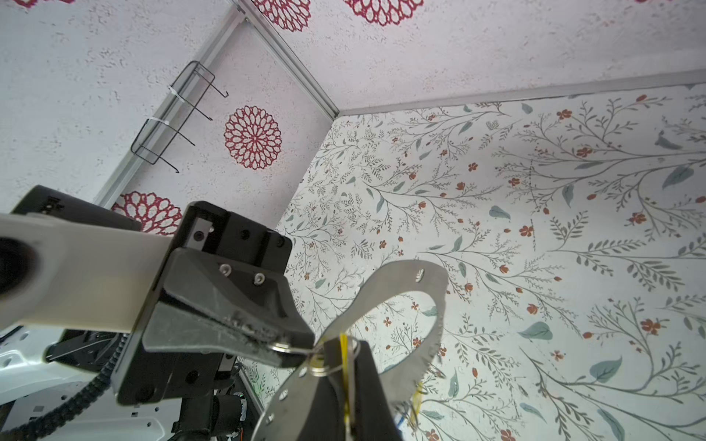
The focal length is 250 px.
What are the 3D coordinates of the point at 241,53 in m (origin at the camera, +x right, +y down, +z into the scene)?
(-0.294, -0.407, 0.664)

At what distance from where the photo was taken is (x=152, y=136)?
1.828 ft

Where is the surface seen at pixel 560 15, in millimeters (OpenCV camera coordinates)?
(308, -275, 362)

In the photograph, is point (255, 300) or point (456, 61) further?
point (456, 61)

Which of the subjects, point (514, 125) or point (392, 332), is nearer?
point (392, 332)

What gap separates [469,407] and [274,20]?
0.860 meters

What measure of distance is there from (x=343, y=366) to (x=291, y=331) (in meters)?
0.030

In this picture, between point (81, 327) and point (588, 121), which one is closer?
point (81, 327)

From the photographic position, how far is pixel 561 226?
330 millimetres

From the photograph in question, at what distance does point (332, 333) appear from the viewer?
0.312 ft

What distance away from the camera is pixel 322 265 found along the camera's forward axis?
569 mm

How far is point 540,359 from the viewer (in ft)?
0.943

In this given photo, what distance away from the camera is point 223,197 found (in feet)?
2.324

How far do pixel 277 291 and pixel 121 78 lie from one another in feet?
2.179

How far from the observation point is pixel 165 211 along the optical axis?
62.5cm

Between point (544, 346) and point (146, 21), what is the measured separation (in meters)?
0.895

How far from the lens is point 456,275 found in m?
0.383

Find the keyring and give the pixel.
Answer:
(405, 278)
